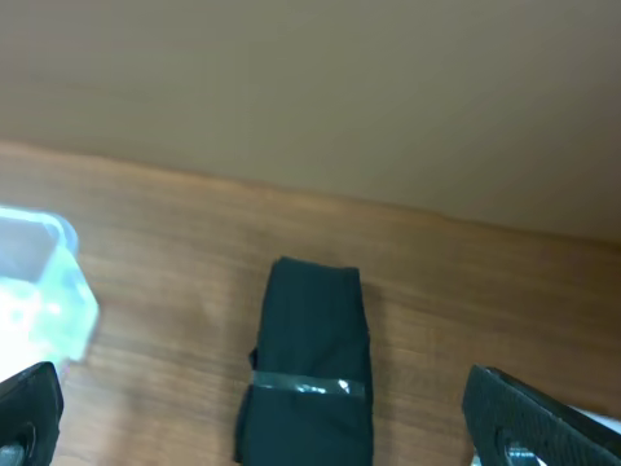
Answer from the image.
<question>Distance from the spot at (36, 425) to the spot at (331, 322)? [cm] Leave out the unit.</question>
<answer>32.9</answer>
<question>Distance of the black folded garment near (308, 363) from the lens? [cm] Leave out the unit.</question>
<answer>37.4</answer>
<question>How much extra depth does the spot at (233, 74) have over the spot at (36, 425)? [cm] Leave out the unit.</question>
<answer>30.0</answer>
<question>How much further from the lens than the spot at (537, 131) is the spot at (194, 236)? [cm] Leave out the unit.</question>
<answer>9.7</answer>
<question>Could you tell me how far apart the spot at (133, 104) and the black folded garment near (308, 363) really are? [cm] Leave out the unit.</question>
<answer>31.8</answer>
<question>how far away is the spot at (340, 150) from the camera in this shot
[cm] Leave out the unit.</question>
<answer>45.3</answer>
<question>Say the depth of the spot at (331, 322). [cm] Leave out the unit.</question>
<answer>39.6</answer>
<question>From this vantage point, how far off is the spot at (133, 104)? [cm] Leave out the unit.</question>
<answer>43.0</answer>
